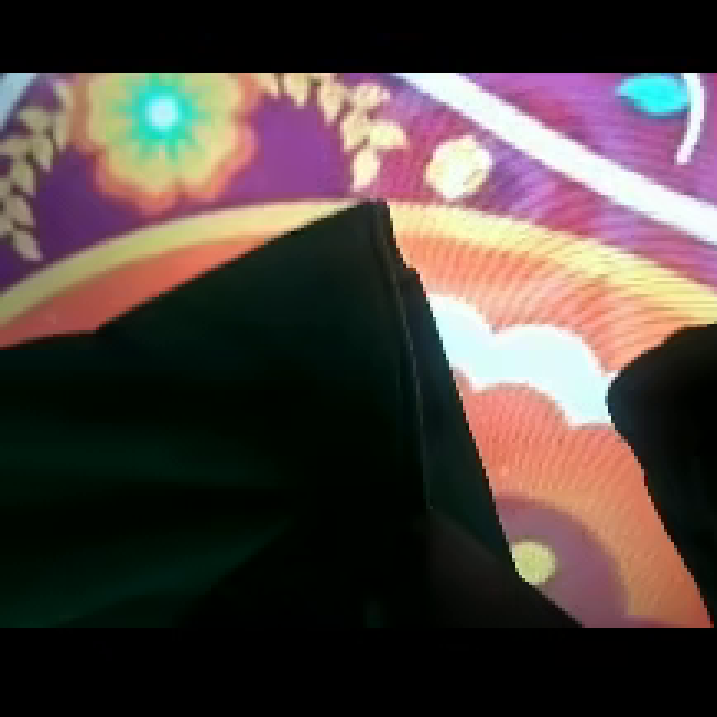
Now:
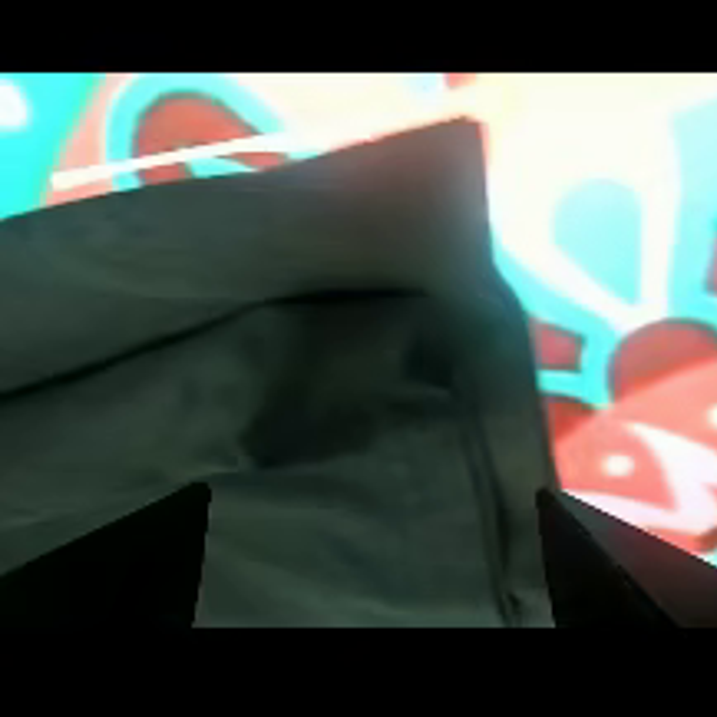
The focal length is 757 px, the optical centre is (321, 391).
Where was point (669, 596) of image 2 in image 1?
on the gripper
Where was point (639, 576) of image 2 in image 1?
on the gripper
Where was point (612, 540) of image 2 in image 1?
on the gripper
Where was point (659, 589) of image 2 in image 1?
on the gripper
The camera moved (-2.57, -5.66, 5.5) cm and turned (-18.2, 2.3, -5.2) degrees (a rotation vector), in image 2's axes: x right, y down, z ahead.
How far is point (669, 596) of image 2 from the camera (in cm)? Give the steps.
Same point in image 1: it moves with the camera, so can't triangulate
Depth by eye: about 11.5 cm
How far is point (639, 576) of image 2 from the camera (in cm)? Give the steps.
Same point in image 1: it moves with the camera, so can't triangulate
Depth by eye: about 12.5 cm
